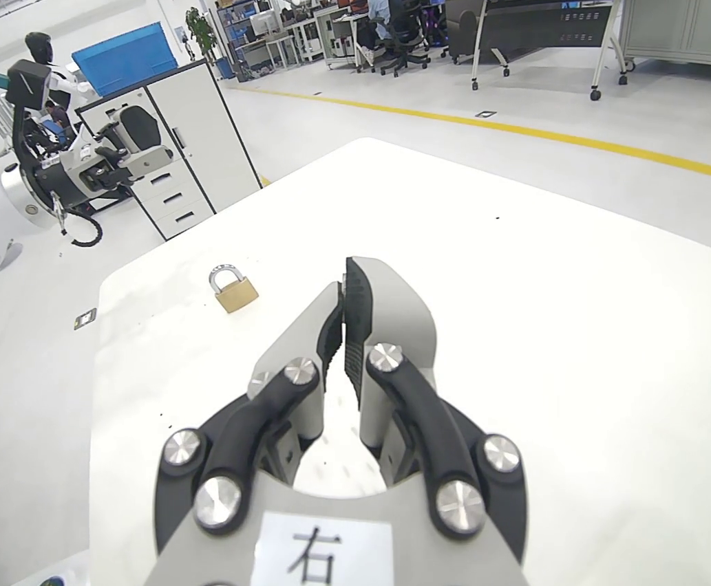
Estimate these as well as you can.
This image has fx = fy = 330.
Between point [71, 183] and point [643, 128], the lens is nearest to point [71, 183].
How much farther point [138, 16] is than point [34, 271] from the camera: 1.63 m.
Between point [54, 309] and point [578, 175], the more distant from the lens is point [54, 309].
